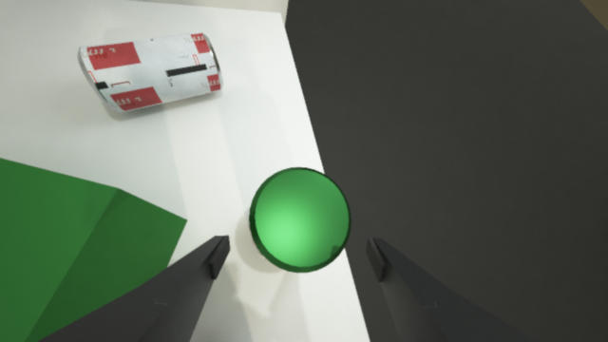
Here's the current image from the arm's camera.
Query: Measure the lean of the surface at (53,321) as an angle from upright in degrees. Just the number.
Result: 0
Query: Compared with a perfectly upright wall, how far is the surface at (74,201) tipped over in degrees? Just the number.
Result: 90
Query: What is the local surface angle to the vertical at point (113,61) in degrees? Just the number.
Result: 72
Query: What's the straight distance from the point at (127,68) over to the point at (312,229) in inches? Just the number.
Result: 9.3
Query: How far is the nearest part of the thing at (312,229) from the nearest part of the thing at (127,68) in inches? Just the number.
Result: 6.0
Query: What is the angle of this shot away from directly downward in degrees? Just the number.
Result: 24
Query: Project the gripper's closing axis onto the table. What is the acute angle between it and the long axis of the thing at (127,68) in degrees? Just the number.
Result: 28
